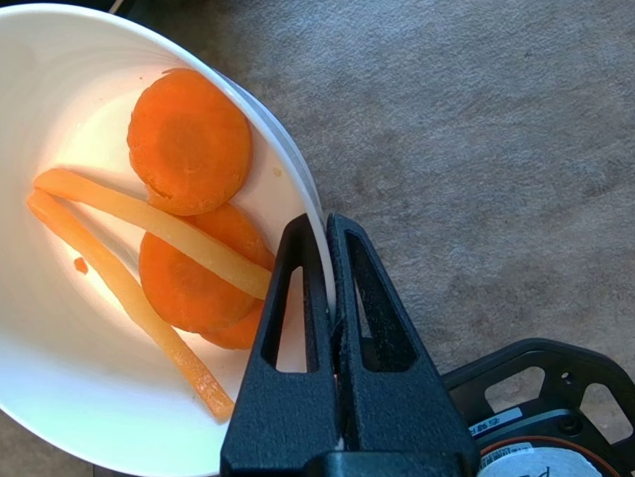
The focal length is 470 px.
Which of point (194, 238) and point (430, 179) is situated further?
point (430, 179)

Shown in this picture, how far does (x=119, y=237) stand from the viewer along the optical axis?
146 millimetres

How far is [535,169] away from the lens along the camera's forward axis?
73.6 cm

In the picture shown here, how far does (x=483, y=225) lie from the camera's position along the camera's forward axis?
0.760 meters

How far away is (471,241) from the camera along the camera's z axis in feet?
2.514

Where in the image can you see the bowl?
[3,270]

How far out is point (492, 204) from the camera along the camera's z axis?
752mm

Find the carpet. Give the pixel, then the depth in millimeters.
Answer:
[508,162], 738 millimeters

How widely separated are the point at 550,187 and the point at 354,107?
1.070 ft

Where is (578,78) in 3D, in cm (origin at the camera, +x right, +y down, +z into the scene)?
(38.1, -23.5, 70.5)

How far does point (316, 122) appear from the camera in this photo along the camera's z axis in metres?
0.748

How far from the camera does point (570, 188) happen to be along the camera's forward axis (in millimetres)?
736

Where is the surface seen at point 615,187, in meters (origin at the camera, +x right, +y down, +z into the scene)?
(0.451, -0.076, 0.729)

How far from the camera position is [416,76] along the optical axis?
0.724 m

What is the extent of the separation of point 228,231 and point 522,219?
27.83 inches

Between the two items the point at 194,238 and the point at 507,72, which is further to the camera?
the point at 507,72

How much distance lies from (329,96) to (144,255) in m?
0.647

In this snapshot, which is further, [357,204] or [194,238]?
[357,204]

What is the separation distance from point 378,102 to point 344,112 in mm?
55
